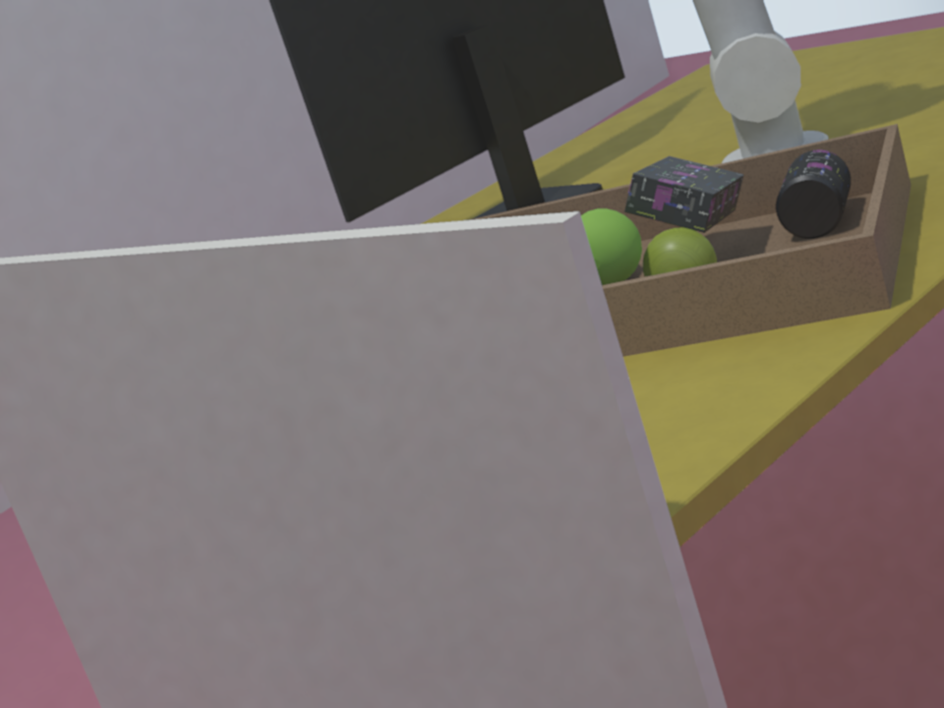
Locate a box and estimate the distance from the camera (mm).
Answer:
[683, 194], 1616 mm

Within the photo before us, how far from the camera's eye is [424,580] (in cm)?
138.4

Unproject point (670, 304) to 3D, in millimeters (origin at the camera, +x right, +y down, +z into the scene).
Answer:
(196, -49, 1507)

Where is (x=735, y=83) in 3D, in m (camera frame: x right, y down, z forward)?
(0.331, -0.341, 1.921)

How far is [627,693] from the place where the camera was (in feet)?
4.133

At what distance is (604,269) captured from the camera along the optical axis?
1590 mm

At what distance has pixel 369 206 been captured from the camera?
6.630 feet

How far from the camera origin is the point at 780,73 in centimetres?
191.2

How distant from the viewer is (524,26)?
2.218 m

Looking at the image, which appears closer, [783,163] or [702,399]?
[702,399]

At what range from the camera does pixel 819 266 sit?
144.6cm

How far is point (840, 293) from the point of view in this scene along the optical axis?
1.450 m

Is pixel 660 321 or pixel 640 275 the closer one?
pixel 660 321

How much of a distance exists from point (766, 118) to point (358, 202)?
0.537 metres

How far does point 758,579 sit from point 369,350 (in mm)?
1315

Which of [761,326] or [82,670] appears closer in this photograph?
[761,326]

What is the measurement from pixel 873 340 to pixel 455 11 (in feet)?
3.125

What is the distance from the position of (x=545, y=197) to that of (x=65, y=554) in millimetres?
863
